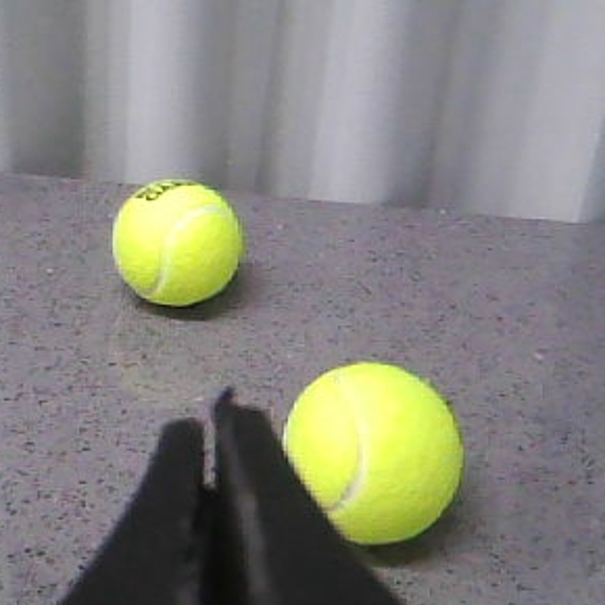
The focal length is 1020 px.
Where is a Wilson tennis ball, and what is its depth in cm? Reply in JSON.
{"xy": [374, 443], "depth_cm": 36.8}
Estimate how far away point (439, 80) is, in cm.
67.9
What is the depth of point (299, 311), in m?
0.56
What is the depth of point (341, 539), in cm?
8.7
